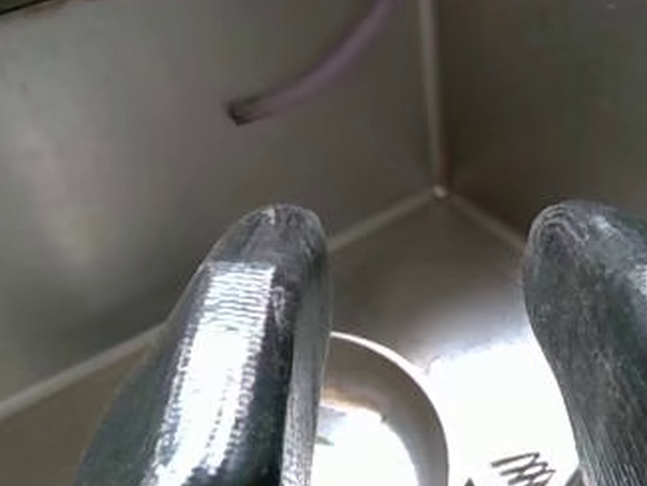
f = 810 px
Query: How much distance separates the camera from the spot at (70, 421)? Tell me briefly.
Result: Around 47.1 cm.
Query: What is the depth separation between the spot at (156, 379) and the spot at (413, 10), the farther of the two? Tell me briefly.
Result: Something like 43.2 cm.
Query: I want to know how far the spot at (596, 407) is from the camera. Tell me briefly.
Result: Depth: 7.7 cm.
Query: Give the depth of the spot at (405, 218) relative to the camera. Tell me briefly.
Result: 56.8 cm.
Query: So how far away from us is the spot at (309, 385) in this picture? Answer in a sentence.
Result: It's about 7.8 cm away.
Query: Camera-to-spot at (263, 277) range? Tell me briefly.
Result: Depth: 7.3 cm.
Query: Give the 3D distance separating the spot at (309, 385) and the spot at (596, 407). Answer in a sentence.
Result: The distance is about 2.8 cm.
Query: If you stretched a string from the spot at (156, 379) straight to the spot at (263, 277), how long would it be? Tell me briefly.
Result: About 1.3 cm.
